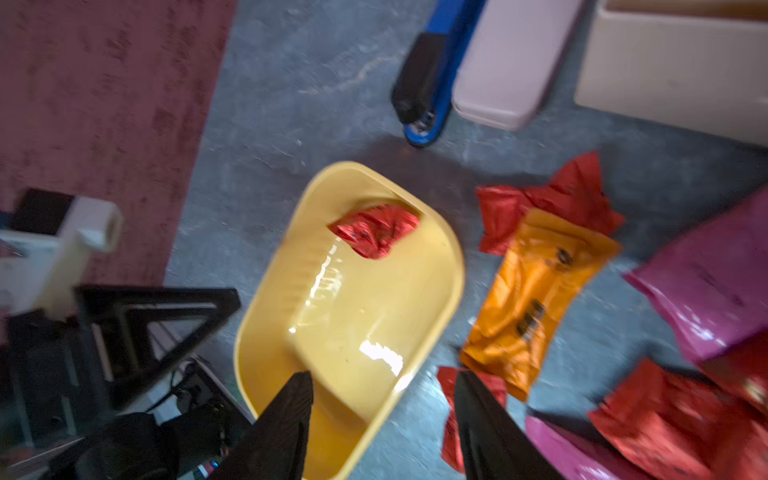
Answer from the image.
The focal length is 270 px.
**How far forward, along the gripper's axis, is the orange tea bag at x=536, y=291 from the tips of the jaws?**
I'd say 92 mm.

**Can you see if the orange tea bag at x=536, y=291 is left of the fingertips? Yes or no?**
no

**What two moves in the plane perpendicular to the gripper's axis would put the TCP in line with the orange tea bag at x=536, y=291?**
It's 110 mm to the right and 29 mm down in the gripper's frame.

